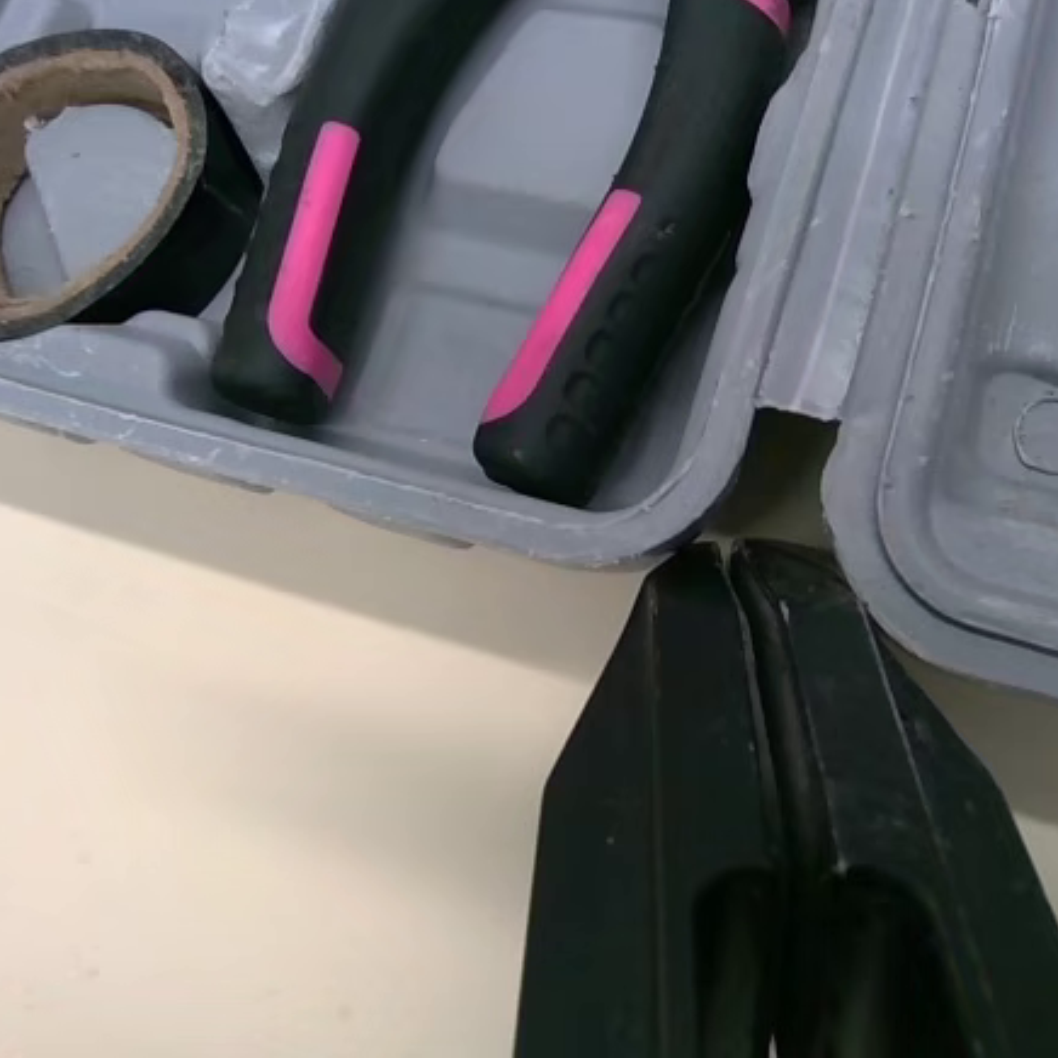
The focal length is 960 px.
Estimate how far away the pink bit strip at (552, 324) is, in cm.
9.5
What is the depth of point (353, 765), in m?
0.107
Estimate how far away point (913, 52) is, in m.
0.093
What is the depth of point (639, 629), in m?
0.082
